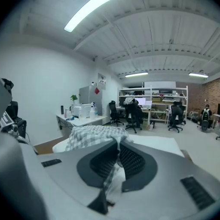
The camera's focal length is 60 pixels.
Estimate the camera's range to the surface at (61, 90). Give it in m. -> 1.4
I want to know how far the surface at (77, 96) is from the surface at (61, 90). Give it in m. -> 0.5
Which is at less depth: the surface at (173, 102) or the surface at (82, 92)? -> surface at (82, 92)
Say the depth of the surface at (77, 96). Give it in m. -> 1.8
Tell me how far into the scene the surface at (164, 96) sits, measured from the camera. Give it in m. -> 2.4
